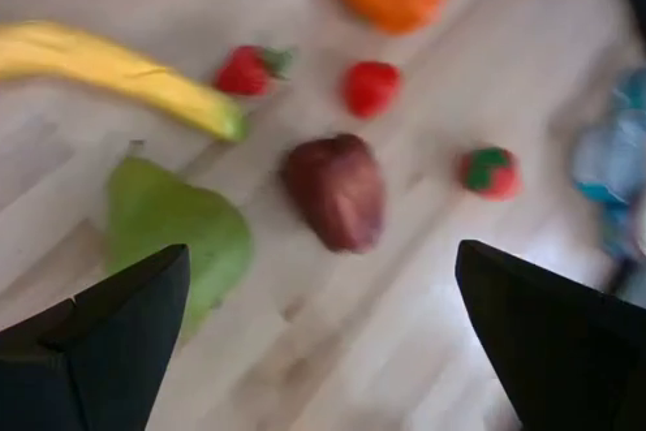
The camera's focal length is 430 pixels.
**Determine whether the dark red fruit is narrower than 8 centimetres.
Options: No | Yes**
Yes

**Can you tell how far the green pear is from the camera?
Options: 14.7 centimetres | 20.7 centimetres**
20.7 centimetres

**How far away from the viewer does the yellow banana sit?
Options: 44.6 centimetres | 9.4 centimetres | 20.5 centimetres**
20.5 centimetres

